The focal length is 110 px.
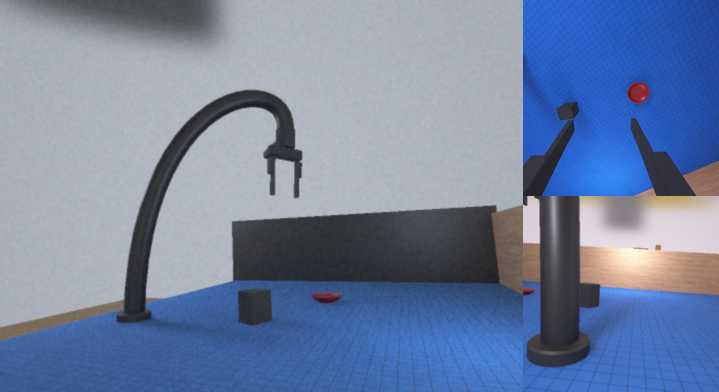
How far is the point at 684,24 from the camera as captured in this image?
44.0 cm

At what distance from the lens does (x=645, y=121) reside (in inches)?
21.42

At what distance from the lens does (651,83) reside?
19.40 inches

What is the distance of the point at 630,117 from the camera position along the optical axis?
53.3 centimetres

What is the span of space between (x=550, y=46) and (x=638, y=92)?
0.429 metres

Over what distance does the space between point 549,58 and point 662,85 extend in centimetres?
51.3

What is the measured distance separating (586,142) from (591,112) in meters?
0.186

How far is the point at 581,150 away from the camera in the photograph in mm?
566

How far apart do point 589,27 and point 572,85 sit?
0.249 m

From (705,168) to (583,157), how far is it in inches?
26.81

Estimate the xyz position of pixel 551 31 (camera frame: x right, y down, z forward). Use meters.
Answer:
(-0.280, -0.268, 0.400)

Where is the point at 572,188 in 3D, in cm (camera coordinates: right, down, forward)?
(-31.5, 59.3, 64.4)

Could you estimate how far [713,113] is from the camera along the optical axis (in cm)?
55.8

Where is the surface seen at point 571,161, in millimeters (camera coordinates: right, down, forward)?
(-295, 375, 583)

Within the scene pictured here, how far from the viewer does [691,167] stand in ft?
2.124

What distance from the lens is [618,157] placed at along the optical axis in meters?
0.596

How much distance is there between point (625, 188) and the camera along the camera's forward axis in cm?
66.7
